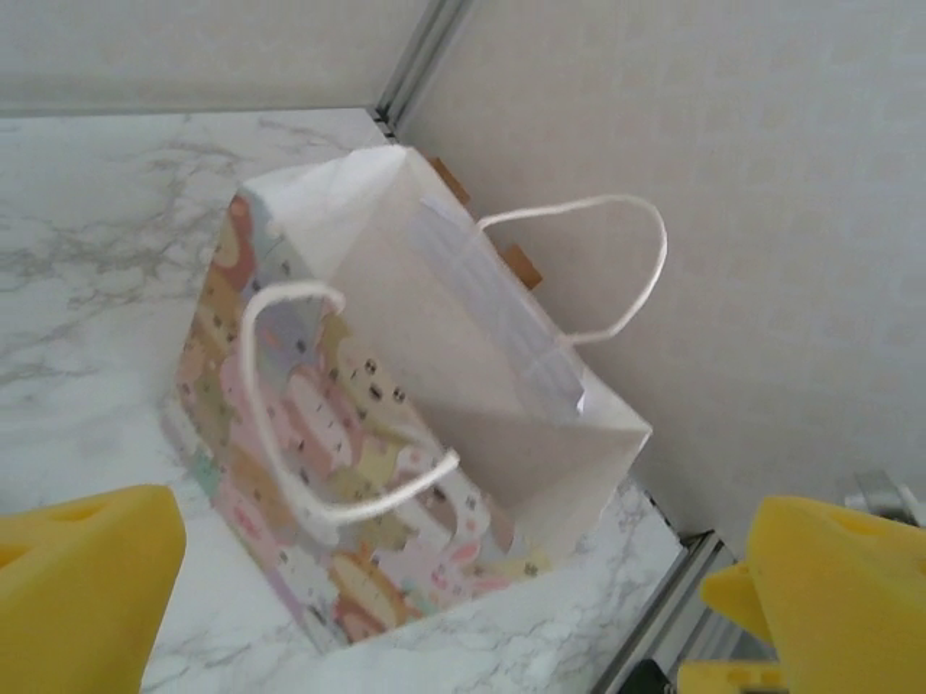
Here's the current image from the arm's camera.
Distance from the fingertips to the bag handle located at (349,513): 11.0 cm.
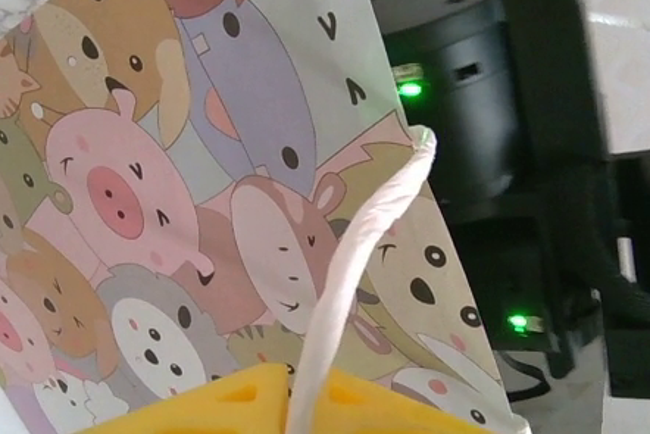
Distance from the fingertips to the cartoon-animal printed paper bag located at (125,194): 11.8 cm.
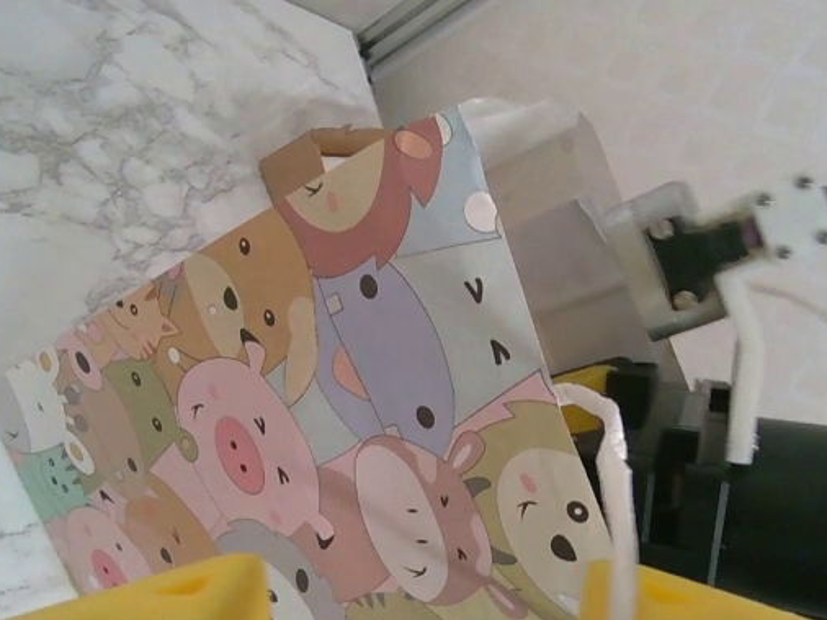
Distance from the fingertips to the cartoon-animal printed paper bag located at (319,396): 10.3 cm.
